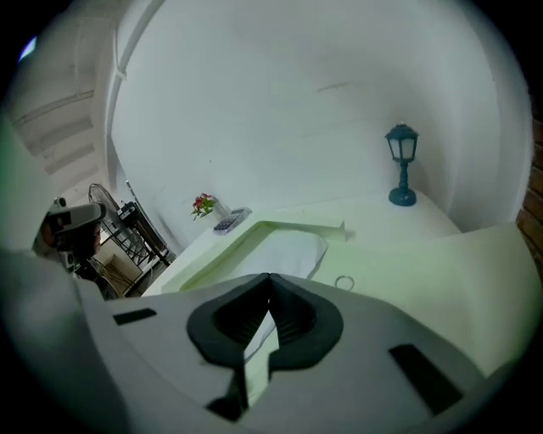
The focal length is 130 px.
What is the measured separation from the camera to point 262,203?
1.614 ft

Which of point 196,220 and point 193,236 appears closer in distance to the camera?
point 196,220

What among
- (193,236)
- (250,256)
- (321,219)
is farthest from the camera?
(193,236)

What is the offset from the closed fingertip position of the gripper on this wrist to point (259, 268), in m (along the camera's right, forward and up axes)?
(-0.018, 0.144, -0.061)

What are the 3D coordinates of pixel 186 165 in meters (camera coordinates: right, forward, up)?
(-0.418, 0.541, 0.233)

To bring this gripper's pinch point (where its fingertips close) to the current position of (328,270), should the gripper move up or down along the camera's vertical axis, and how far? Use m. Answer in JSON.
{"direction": "down", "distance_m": 0.045}

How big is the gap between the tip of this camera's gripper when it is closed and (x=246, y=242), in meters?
0.205

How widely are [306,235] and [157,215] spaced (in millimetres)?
1513

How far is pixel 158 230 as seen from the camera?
134.5cm

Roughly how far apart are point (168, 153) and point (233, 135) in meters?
0.460

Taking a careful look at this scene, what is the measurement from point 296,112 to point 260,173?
8.62 inches

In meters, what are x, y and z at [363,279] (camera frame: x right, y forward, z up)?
(0.140, 0.157, -0.101)

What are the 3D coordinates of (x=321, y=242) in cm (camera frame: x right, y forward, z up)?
(10.1, 24.6, -5.9)

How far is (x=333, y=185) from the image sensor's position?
14.07 inches

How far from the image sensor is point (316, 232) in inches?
9.79

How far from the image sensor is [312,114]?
27.7 centimetres

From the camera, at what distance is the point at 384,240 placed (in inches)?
7.68

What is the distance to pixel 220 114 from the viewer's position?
35.6 centimetres

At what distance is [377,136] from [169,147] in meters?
0.861

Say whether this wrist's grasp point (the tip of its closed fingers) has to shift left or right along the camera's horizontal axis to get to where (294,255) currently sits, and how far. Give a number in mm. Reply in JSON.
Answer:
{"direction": "right", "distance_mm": 54}

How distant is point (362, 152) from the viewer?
279mm

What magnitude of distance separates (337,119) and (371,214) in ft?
0.834

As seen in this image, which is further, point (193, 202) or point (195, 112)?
point (193, 202)

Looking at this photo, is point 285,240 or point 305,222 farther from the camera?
point 285,240

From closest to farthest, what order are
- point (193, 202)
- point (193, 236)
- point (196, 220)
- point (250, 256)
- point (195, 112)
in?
point (250, 256) < point (195, 112) < point (193, 202) < point (196, 220) < point (193, 236)

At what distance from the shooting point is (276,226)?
0.307 m

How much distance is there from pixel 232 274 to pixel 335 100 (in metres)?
0.481
